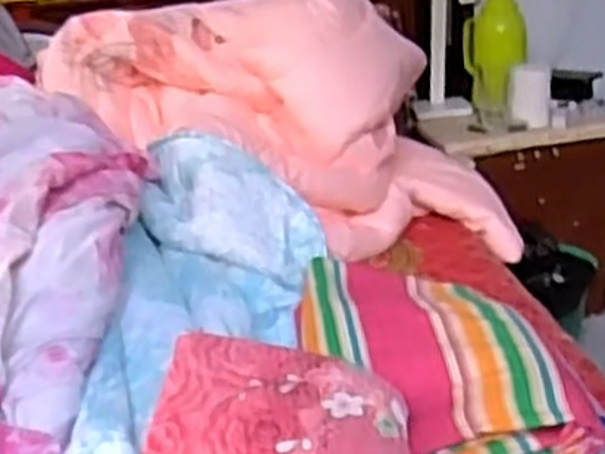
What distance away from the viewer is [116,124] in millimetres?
1765

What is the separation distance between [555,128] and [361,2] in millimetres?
859

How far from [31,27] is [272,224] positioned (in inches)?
60.28

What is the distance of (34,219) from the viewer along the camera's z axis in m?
1.141

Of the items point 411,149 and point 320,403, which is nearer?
point 320,403

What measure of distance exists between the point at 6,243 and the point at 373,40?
95.2cm

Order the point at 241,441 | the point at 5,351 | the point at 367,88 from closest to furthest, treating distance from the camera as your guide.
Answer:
the point at 241,441 → the point at 5,351 → the point at 367,88

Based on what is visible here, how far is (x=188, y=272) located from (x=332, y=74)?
0.644m

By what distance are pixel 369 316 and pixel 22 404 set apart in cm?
41.2

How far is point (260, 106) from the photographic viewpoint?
1852mm

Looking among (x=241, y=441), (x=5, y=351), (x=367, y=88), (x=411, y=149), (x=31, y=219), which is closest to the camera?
(x=241, y=441)

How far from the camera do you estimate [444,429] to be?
3.101 feet

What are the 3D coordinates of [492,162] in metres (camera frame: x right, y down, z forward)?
(0.483, -0.161, 2.536)

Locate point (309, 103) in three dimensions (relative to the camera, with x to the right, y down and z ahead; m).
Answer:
(0.011, -0.223, 1.812)

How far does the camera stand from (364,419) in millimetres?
908

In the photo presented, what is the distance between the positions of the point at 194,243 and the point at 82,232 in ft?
0.623

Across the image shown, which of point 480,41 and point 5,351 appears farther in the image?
point 480,41

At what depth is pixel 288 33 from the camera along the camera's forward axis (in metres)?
1.881

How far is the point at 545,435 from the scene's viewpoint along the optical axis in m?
0.912

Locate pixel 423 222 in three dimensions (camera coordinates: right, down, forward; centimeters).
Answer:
(23.7, -0.7, 193.9)

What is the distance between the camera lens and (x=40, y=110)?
152.0 centimetres

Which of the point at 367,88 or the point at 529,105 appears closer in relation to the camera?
the point at 367,88

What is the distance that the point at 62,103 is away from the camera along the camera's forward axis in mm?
1534
